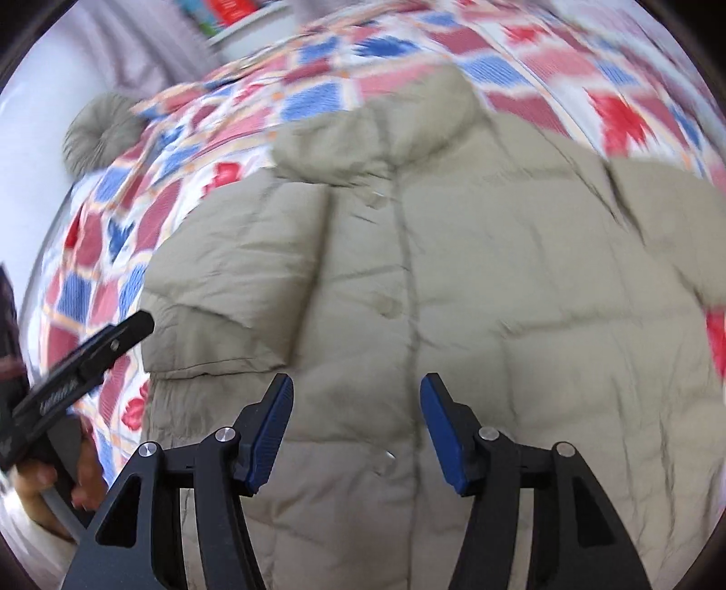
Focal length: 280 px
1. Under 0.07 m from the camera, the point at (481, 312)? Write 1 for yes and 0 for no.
0
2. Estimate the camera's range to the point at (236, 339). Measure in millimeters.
206 mm.
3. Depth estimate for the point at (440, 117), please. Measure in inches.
8 in.
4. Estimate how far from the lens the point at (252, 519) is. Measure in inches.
6 in.
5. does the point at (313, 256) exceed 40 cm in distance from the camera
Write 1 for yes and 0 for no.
0
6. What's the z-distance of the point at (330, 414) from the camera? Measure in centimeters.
17 cm.
